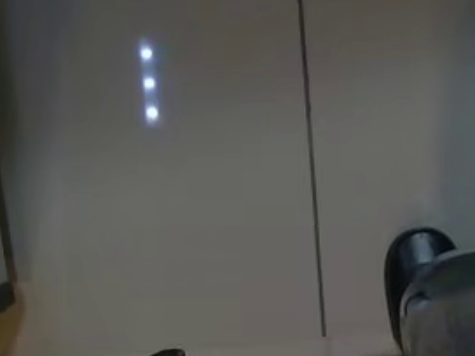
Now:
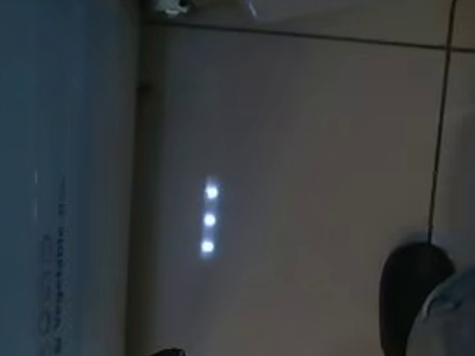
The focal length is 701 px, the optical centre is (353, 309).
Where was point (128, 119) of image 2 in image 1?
out of view
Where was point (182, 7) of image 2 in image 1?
out of view
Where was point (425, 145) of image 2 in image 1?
out of view
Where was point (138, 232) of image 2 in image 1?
out of view
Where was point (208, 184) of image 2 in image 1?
out of view
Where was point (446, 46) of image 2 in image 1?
out of view
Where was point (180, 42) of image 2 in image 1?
out of view
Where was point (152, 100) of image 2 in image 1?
out of view
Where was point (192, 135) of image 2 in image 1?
out of view
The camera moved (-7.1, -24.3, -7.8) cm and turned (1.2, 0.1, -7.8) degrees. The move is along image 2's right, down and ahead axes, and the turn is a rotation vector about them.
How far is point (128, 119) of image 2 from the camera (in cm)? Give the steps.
In image 1: out of view, so can't triangulate
Depth: about 53.0 cm
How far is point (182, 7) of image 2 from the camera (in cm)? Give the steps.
In image 1: out of view, so can't triangulate
Depth: about 51.8 cm
